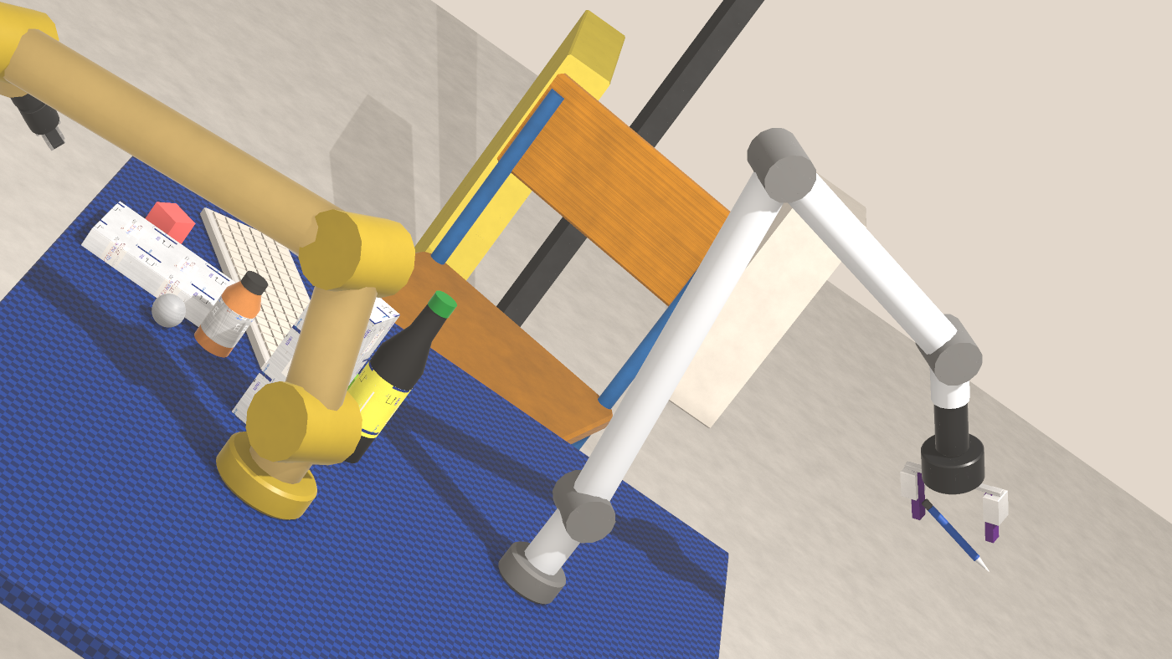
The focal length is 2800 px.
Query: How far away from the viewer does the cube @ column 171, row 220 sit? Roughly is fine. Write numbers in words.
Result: Three hundred forty-eight centimetres
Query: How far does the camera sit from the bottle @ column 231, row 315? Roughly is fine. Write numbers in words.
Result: Three hundred thirty-one centimetres
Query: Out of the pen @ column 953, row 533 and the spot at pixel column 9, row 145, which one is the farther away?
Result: The spot at pixel column 9, row 145
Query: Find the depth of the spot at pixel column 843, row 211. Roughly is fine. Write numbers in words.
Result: Three hundred sixteen centimetres
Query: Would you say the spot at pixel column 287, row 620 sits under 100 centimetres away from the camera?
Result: Nope
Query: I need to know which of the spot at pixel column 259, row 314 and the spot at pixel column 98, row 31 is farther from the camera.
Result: The spot at pixel column 98, row 31
